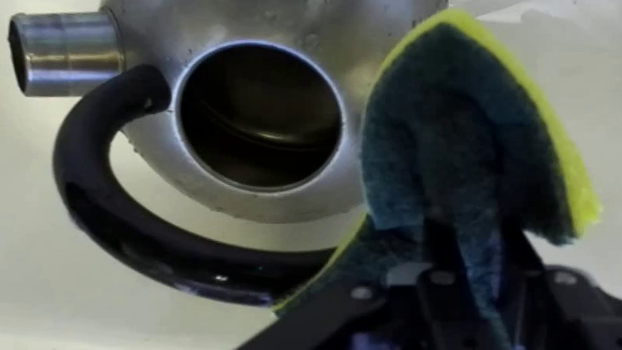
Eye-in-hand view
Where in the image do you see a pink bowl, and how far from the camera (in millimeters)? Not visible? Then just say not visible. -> not visible
The spot at pixel (446,160) — depth (millimeters)? Tell me briefly. -> 147 millimetres or so.
I need to know which of the yellow sponge at (461,102) and the spot at pixel (272,340) is farther from the camera. Answer in a sentence. Not visible? Then just say not visible. -> The yellow sponge at (461,102) is further away.
Let me know the depth of the spot at pixel (155,105). Give it in millimeters. Tell me briefly. -> About 244 millimetres.
